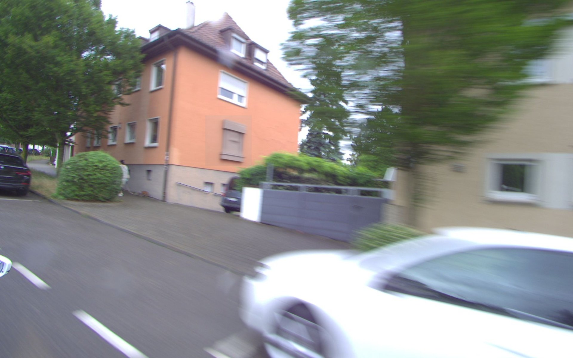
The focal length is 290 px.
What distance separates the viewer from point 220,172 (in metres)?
16.1

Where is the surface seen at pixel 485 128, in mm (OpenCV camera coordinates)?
(2719, -771, 4052)

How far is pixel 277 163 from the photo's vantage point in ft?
36.2

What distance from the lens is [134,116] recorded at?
1685 centimetres

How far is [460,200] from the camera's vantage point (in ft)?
24.4

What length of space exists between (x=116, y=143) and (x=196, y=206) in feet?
25.5

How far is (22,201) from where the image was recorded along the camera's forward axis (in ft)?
32.3

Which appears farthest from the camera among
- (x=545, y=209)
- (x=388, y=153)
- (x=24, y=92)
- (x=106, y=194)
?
(x=24, y=92)

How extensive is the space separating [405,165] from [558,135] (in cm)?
451

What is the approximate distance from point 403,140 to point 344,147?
1.99 metres

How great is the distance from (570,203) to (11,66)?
57.0 ft

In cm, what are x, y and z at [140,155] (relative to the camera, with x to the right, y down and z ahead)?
(-798, -165, 1599)

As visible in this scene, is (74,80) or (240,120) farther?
(240,120)

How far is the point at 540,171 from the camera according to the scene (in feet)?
21.9

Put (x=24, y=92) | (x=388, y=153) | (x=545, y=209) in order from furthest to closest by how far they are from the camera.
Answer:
(x=24, y=92)
(x=545, y=209)
(x=388, y=153)

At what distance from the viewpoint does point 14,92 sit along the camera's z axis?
1297 cm

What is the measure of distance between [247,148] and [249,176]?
666 cm

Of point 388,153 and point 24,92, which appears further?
point 24,92

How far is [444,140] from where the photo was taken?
4.32 m

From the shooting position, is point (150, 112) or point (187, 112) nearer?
point (187, 112)

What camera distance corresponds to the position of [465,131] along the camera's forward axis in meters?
4.36

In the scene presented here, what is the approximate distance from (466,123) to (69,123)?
13939 millimetres

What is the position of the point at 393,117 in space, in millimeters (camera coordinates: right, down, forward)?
(1287, -811, 3577)
